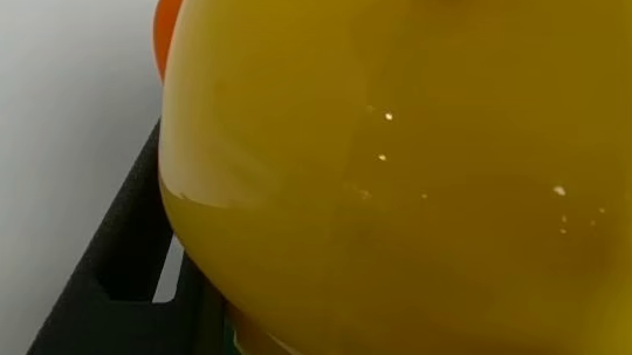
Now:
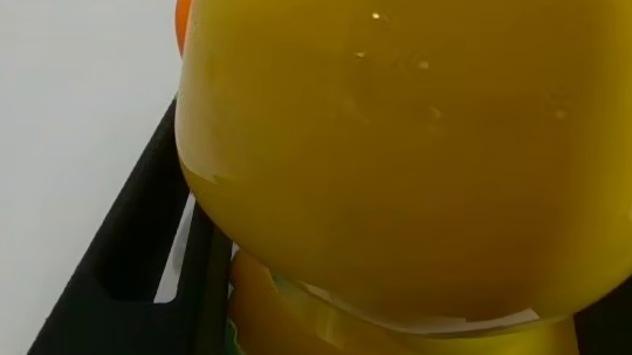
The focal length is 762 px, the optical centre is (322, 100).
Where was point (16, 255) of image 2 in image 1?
out of view
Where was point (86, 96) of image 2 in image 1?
out of view
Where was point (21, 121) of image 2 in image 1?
out of view
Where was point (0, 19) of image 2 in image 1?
out of view
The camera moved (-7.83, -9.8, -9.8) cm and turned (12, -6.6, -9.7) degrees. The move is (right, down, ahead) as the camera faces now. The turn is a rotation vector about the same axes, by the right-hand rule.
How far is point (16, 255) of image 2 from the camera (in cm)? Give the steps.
Match in image 1: out of view, so can't triangulate
Estimated depth: about 33.3 cm
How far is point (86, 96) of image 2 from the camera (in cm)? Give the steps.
Match in image 1: out of view, so can't triangulate
Estimated depth: about 37.8 cm
